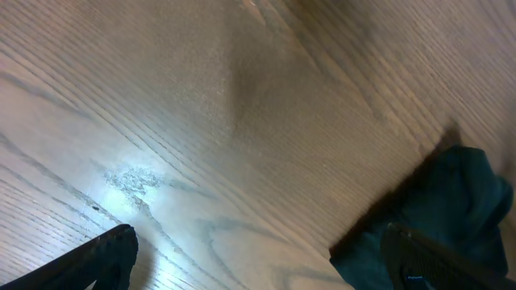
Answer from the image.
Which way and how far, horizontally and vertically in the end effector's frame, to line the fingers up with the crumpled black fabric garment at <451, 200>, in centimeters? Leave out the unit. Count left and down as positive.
[-23.2, 12.5]
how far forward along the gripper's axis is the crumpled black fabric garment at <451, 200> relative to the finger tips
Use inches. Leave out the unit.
7.1
